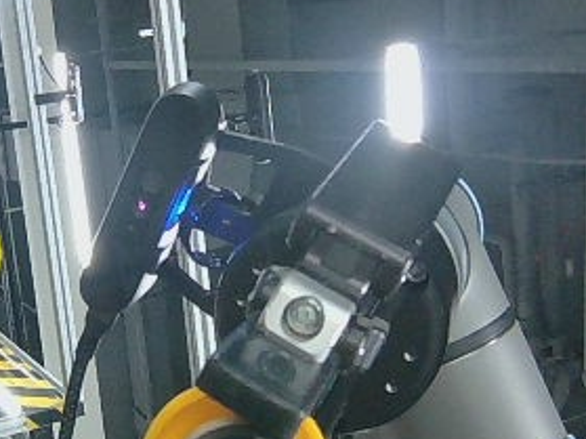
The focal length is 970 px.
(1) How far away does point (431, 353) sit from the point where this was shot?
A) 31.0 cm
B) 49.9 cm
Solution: A
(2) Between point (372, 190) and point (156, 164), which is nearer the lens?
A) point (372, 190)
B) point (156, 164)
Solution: A
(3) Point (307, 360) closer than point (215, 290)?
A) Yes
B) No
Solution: A
